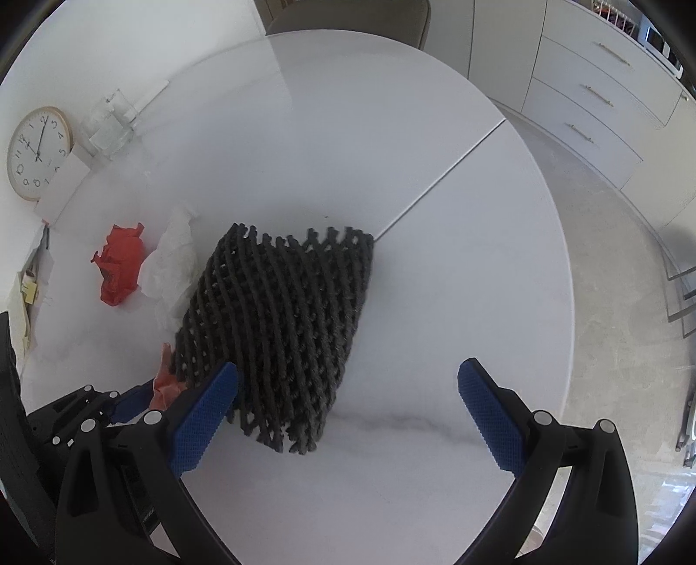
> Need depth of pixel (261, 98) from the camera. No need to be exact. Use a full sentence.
The depth of pixel (261, 98) is 11 in.
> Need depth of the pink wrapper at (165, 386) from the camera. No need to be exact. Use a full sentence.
The depth of the pink wrapper at (165, 386) is 5 in.
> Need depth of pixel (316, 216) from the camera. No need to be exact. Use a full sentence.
The depth of pixel (316, 216) is 8 in.
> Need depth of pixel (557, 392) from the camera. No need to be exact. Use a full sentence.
The depth of pixel (557, 392) is 5 in.
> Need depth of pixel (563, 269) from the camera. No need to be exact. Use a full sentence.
The depth of pixel (563, 269) is 6 in.
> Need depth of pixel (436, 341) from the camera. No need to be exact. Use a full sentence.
The depth of pixel (436, 341) is 6 in.
